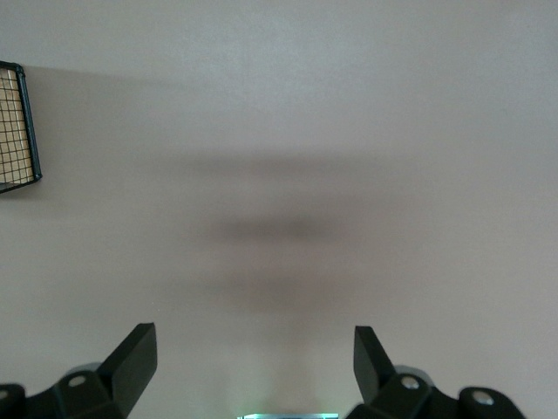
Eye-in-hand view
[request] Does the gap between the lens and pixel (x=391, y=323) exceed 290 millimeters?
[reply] Yes.
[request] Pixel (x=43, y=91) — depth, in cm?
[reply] Approximately 45.7 centimeters.
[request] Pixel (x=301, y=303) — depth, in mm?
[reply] Approximately 567 millimeters.
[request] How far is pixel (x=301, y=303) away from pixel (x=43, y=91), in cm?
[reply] Approximately 49.3 centimeters.
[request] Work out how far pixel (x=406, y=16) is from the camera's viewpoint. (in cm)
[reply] Approximately 44.2 centimeters.
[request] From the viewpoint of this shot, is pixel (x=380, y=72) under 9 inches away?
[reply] No.
